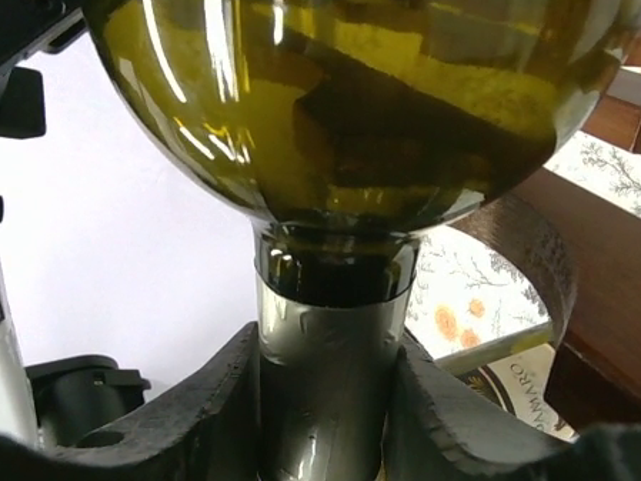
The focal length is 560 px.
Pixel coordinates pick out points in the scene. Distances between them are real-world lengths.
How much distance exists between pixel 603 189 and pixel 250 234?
0.56 m

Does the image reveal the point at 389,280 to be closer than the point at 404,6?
No

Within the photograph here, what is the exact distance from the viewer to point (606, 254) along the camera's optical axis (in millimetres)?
94

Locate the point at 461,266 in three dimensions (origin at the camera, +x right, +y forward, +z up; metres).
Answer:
(0.132, 0.522, -0.024)

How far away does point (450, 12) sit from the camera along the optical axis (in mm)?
62

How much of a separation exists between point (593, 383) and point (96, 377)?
0.40 m

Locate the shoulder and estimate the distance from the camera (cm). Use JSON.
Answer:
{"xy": [363, 70], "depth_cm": 6.6}

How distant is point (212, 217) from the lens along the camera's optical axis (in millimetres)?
797

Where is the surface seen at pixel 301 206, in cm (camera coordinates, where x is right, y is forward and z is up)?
(-0.3, 8.1, 0.5)

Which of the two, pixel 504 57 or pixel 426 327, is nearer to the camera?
pixel 504 57

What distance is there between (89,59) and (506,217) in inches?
23.78

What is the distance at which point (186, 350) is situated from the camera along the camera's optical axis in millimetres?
919

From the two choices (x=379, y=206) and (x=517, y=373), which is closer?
(x=379, y=206)

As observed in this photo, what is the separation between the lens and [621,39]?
74 mm

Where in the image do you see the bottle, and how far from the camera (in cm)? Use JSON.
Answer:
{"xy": [349, 99], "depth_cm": 6.8}

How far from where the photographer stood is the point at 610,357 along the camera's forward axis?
0.07 metres

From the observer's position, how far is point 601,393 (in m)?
0.07

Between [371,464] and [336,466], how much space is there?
0.04 meters

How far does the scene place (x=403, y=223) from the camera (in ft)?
0.28
